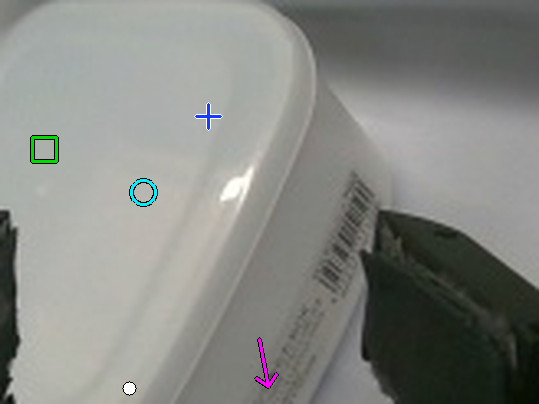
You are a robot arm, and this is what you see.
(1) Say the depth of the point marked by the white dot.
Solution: around 137 millimeters
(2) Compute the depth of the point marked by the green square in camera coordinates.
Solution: around 181 millimeters
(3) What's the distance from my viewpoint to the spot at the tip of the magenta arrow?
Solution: around 164 millimeters
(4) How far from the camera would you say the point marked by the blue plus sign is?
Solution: around 155 millimeters
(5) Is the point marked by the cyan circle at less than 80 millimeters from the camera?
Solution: nope
